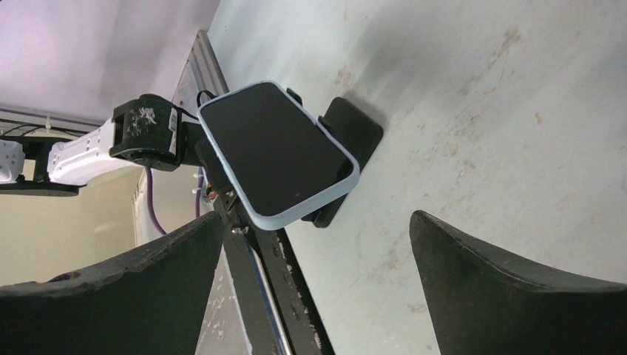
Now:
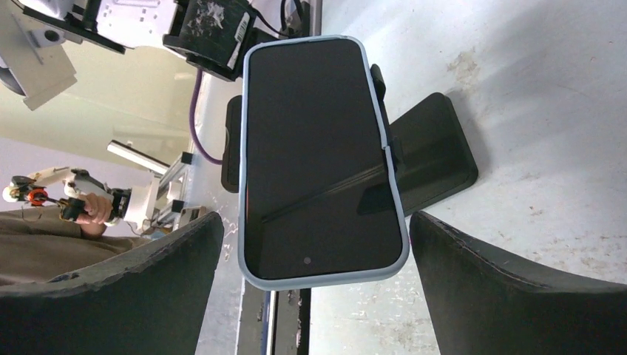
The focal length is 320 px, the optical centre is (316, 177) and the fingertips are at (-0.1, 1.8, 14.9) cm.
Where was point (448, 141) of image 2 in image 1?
[354, 121]
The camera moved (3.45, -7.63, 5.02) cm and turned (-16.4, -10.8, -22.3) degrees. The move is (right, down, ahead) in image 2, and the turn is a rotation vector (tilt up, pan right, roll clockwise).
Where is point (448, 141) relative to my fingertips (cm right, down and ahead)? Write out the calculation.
In image 1: (354, 121)
Lens distortion: small
With the camera's turn undone = (354, 121) rotated by (16.4, 10.8, 22.3) degrees = (464, 50)
Parallax in y = 50 - 141 = -91 px
Pixels from centre = 50 - 177 = -127 px
Depth = (focal length × move down - pixels from centre × move ahead) / parallax = (320 × (-7.63) - (-127) × 5.02) / (-91) = (-2441.6 - (-637.54)) / (-91) = -1804.06 / (-91) = 19.8 cm
Right of the camera = (x - centre x) × depth / focal length = (448 - 316) × 19.8 / 320 = 8.2 cm
Down from the camera = (y - centre y) × depth / focal length = (141 - 177) × 19.8 / 320 = -2.2 cm
Offset = (right, down, depth) - fingertips = (8.2, -2.2, 19.8) - (-0.1, 1.8, 14.9) = (8.3, -4.0, 4.9) cm
Between the fingers? no
